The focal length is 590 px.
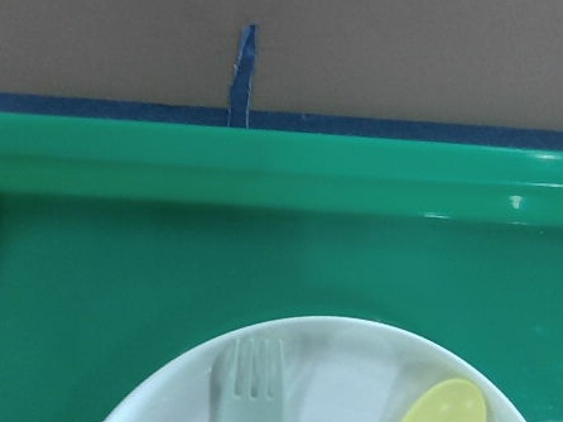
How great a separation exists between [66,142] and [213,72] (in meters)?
0.064

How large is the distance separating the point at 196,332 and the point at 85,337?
0.042m

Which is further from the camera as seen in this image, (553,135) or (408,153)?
(553,135)

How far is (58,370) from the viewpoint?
0.744 ft

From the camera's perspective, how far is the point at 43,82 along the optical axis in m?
0.235

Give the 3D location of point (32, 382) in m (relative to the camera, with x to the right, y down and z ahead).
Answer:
(-0.093, 0.064, 0.226)

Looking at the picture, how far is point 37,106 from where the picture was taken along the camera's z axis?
0.770 feet

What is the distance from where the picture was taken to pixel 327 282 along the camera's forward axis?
0.754ft

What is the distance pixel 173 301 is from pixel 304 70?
0.105m

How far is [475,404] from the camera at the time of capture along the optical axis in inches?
8.29

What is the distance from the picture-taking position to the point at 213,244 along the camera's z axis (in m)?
0.230

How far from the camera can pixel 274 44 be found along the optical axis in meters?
0.237

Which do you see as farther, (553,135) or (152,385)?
(553,135)

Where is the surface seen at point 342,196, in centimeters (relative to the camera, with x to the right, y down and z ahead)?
(2.3, -0.5, 21.8)

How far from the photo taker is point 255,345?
0.213 meters

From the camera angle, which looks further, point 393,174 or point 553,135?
point 553,135

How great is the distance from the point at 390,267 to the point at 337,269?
0.021m

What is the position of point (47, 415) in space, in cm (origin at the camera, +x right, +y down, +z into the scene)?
(-8.8, 7.7, 22.5)

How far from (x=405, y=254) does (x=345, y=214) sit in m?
0.029

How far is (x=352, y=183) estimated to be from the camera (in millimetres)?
209
